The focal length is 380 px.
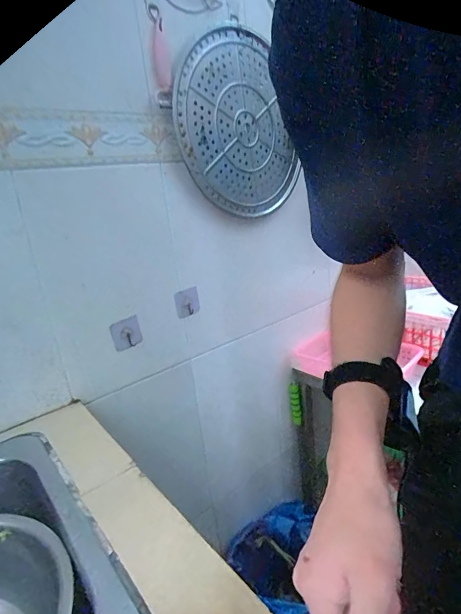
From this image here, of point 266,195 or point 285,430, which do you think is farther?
point 285,430

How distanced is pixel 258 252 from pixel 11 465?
2.156 feet

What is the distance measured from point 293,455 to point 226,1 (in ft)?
3.539

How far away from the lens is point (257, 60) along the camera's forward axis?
786mm

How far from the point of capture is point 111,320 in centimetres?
69.4

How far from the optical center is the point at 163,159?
706 millimetres

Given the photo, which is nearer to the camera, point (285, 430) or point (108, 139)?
point (108, 139)

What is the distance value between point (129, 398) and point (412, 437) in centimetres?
53.1

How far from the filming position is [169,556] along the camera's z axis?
36.3 centimetres

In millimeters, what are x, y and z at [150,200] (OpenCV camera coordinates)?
(-150, -200, 710)

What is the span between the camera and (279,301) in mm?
995

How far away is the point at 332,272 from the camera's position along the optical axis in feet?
3.548

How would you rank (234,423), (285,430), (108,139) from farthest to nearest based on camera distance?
1. (285,430)
2. (234,423)
3. (108,139)

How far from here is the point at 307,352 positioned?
1.065 metres

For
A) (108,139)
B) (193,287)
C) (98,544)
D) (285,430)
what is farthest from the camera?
(285,430)

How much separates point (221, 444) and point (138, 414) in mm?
267

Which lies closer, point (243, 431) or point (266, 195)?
point (266, 195)

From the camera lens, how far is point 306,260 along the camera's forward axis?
3.382ft

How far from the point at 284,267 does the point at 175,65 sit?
1.697 feet

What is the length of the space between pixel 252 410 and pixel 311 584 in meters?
0.735

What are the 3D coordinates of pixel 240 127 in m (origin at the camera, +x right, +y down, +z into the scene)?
(0.021, -0.374, 0.788)

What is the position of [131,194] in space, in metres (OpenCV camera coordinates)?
(-0.180, -0.206, 0.690)

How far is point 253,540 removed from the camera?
1.003 metres
